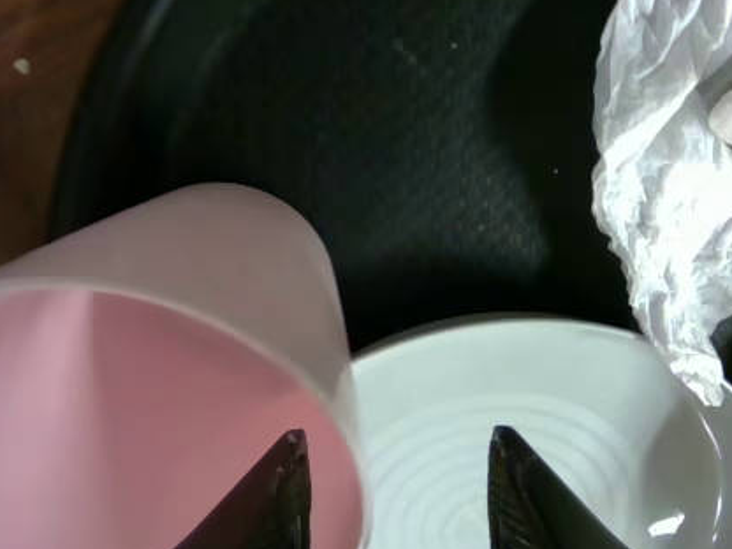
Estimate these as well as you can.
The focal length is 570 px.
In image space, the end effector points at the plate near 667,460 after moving down.
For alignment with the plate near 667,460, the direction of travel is right.
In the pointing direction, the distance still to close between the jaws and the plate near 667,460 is 7.1 cm.
